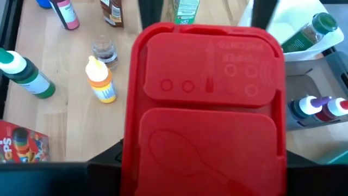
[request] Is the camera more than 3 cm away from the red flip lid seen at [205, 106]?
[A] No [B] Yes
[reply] [B] Yes
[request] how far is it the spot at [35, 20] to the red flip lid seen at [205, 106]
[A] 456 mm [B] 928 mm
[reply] [A] 456 mm
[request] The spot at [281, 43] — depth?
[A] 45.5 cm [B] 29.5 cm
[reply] [A] 45.5 cm
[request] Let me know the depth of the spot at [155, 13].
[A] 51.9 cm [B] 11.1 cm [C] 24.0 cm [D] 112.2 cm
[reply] [B] 11.1 cm
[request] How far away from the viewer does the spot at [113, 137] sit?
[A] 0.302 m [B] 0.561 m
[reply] [A] 0.302 m
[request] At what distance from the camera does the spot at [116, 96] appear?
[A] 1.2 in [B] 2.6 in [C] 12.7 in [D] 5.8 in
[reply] [C] 12.7 in
